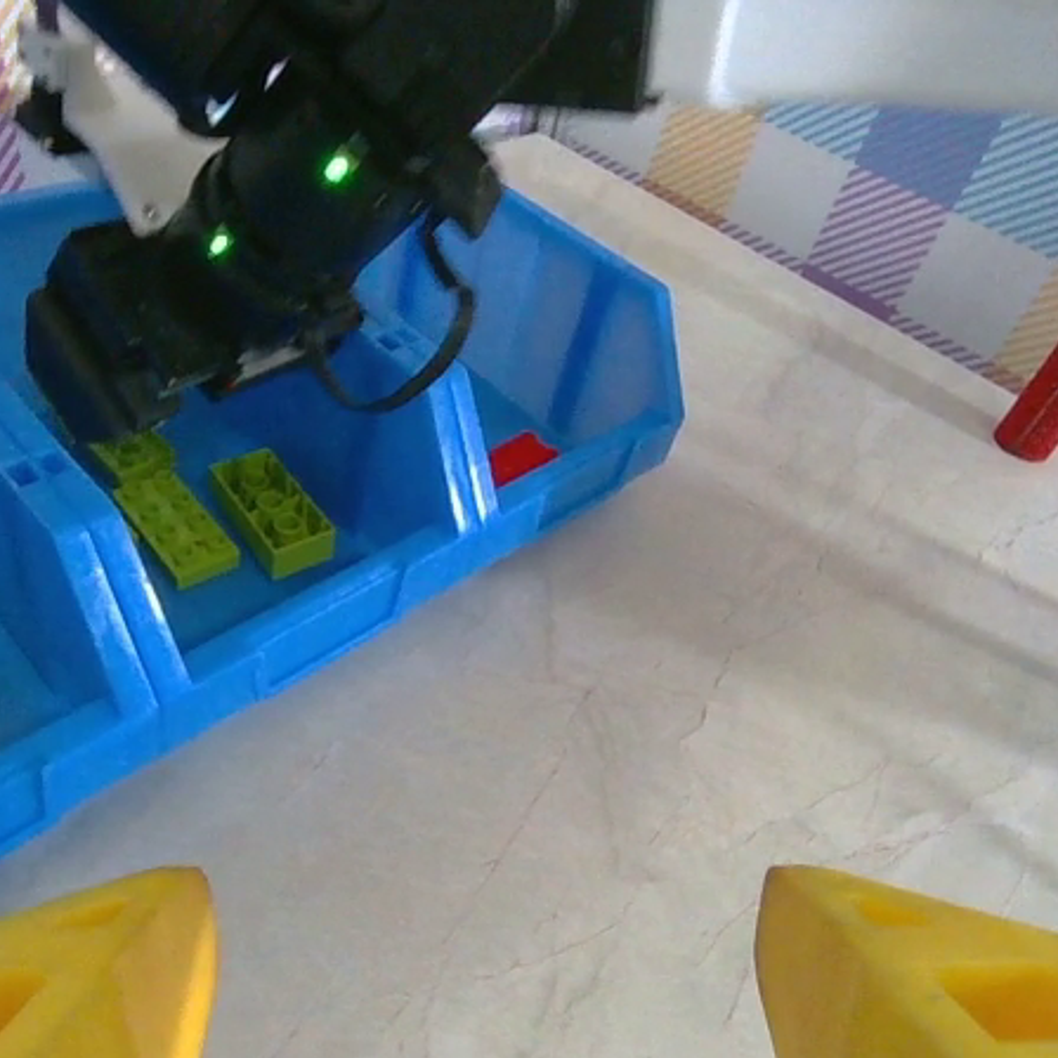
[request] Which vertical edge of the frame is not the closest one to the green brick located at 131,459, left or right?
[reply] right
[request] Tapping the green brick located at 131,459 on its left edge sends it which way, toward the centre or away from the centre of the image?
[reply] toward the centre
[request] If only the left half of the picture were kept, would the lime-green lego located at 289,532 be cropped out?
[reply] no
